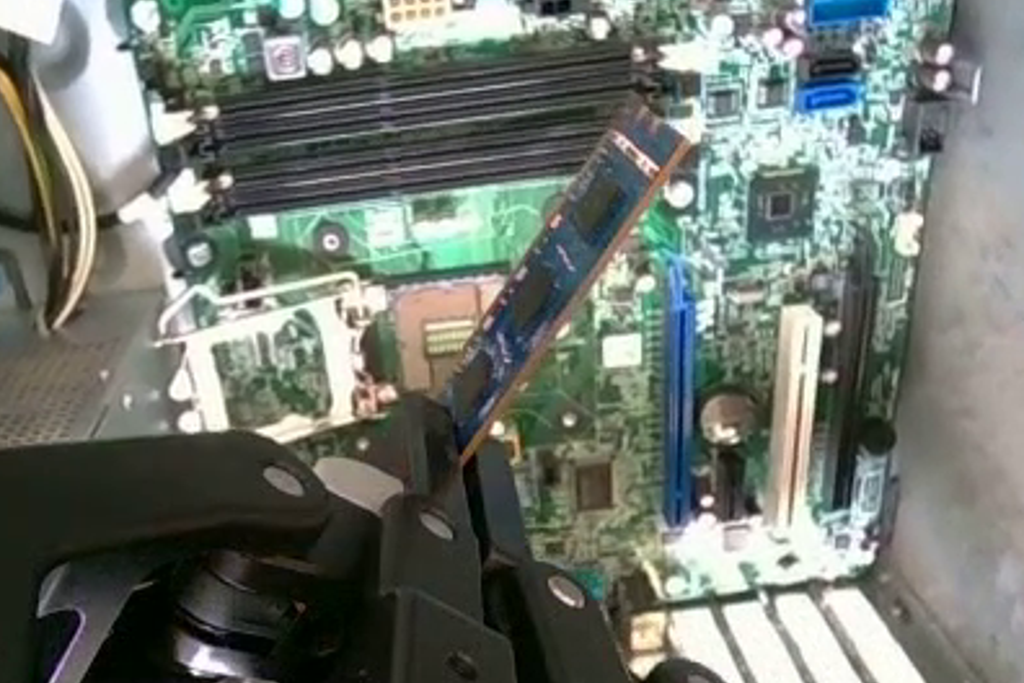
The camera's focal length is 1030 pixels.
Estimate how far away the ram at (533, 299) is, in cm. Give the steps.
Real size ≈ 5.1 cm
Edges: (453, 412), (662, 120)
Size in pixels = sqrt((662 - 453)^2 + (412 - 120)^2) = 359 px
Depth = focal length * real size / size in pixels = 1030 * 5.1 / 359 = 14.6 cm
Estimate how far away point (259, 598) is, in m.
0.11
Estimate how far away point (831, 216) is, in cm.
33.4
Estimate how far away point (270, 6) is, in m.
0.30
